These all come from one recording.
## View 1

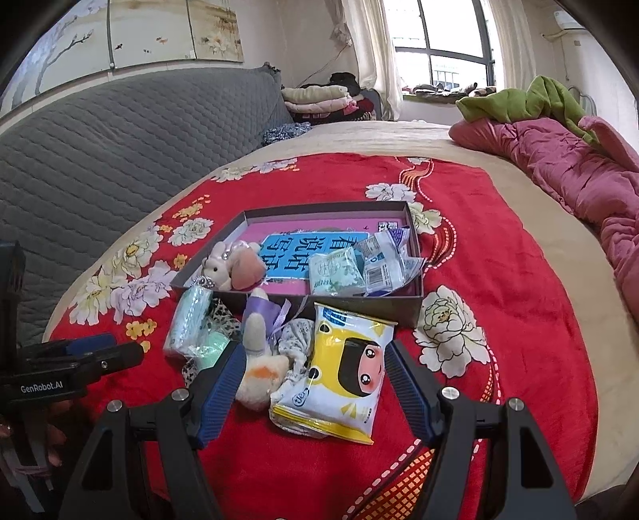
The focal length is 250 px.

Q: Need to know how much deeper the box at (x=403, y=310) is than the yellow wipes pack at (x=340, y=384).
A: 4.8 centimeters
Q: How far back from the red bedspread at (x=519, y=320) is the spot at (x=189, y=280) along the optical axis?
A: 11.9 centimeters
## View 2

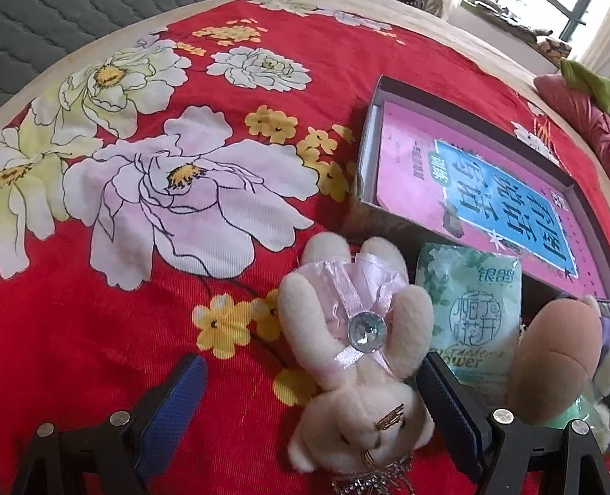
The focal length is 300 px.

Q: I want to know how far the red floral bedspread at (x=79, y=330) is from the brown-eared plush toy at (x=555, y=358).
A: 20.3 centimeters
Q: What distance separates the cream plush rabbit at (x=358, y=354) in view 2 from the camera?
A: 10.3 centimeters
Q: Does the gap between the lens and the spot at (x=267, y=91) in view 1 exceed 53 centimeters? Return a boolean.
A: True
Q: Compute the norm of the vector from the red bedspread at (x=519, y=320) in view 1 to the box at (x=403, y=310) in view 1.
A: 14.8 centimeters
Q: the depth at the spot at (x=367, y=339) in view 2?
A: 10.5 centimeters
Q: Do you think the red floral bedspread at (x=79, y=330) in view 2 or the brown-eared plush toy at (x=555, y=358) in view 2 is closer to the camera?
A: The brown-eared plush toy
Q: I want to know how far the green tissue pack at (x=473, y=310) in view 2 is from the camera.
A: 11.1 centimeters
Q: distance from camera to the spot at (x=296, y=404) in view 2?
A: 11.0 centimeters
